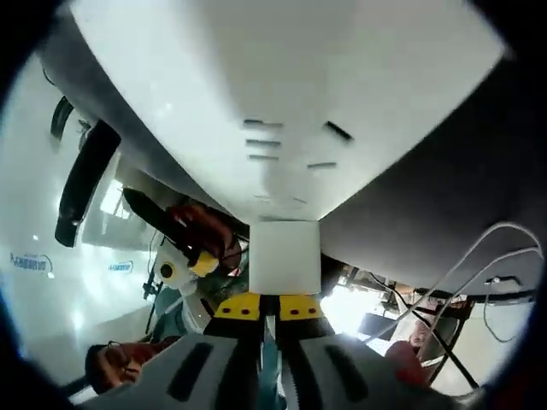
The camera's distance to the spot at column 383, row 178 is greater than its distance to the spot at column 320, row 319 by 0.027 m.
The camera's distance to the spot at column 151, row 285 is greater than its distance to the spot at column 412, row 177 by 0.880 m.
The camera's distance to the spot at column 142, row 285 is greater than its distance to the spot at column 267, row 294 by 0.878 m.
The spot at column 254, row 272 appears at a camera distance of 0.100 m.
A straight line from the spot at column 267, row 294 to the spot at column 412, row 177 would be 0.111 m long.
